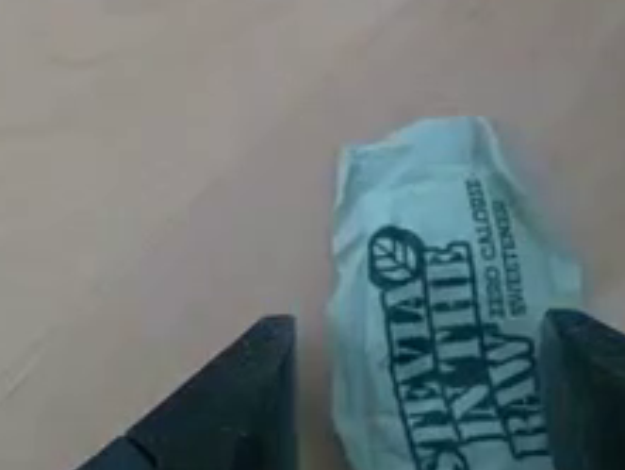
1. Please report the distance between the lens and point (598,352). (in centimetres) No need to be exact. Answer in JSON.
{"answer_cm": 9}
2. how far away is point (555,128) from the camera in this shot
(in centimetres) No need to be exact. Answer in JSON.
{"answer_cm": 11}
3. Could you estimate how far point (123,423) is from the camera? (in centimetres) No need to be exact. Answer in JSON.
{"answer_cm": 10}
